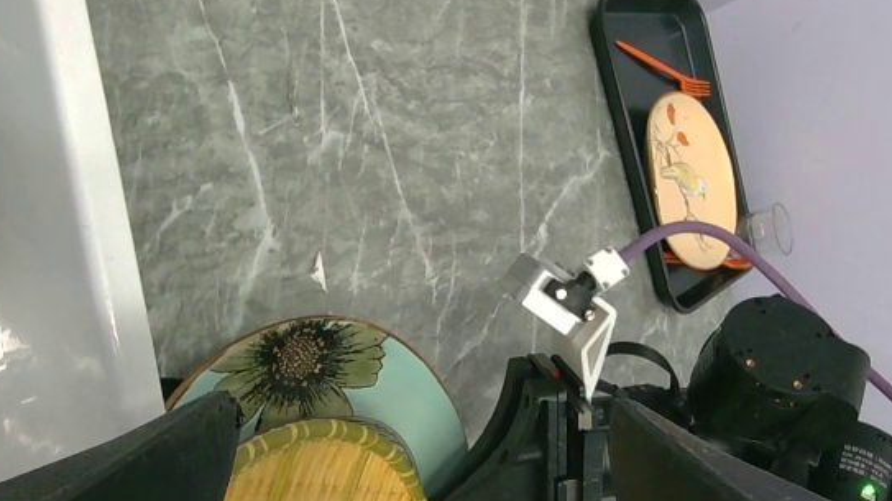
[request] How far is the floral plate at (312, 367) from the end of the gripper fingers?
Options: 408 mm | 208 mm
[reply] 208 mm
